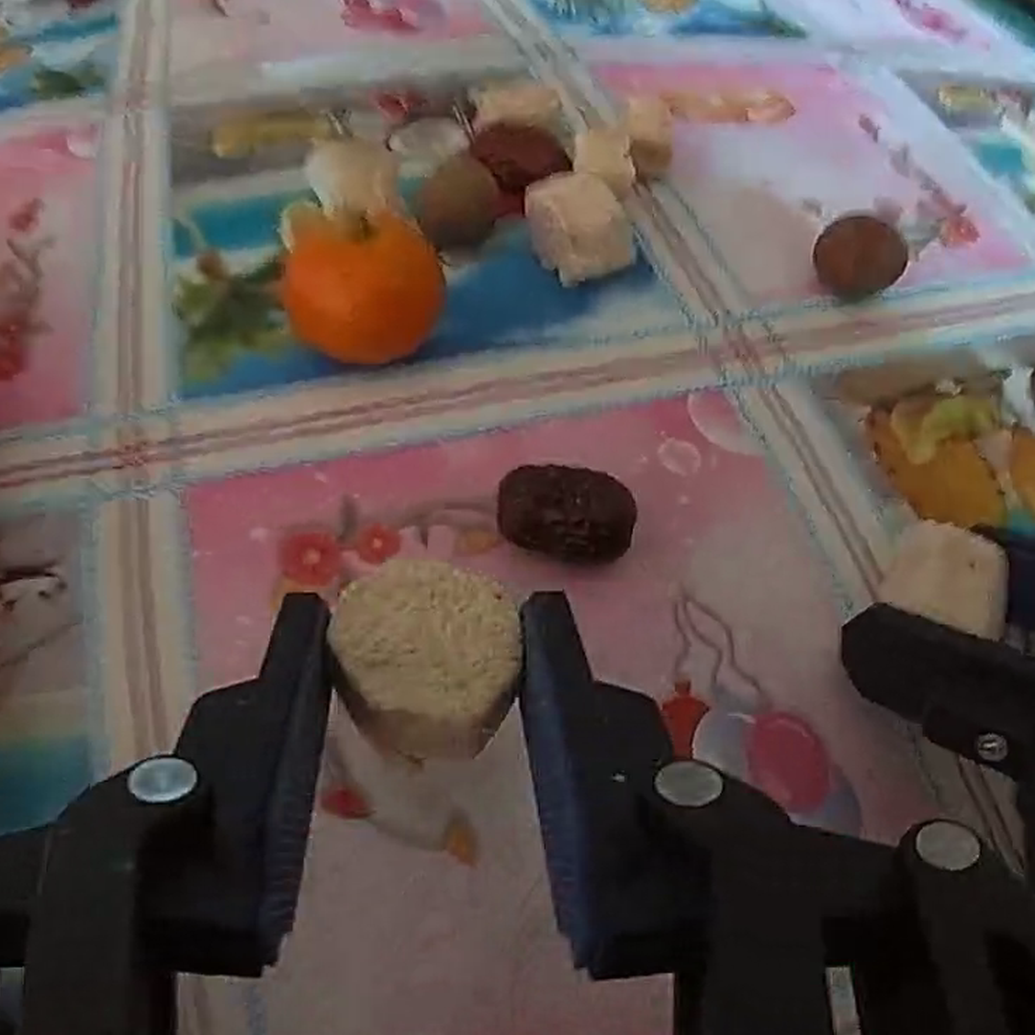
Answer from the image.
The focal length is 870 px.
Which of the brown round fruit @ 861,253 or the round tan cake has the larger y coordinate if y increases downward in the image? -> the round tan cake
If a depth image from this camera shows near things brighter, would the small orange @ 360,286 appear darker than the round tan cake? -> yes
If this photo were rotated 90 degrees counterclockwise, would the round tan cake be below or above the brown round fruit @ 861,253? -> below
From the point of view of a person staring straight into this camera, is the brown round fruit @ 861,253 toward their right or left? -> left
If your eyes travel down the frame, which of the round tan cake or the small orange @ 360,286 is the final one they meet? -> the round tan cake
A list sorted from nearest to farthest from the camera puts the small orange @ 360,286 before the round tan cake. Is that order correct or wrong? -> wrong
